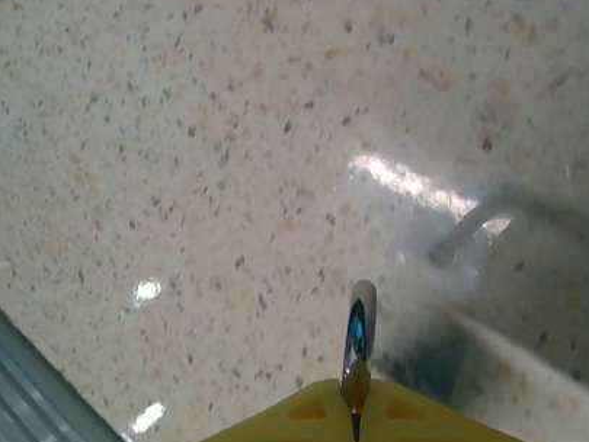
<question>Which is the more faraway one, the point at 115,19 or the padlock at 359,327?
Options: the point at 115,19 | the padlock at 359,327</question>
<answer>the point at 115,19</answer>
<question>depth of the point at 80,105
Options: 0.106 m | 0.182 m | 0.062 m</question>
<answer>0.182 m</answer>
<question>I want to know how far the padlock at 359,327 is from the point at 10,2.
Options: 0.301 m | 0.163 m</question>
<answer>0.163 m</answer>
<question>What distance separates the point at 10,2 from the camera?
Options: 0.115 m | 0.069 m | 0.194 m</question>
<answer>0.194 m</answer>
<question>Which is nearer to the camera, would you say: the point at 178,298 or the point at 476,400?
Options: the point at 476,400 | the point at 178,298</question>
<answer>the point at 476,400</answer>
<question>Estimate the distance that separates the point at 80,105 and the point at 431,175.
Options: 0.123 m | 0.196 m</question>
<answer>0.123 m</answer>
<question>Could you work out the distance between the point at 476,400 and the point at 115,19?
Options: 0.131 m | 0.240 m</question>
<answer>0.131 m</answer>
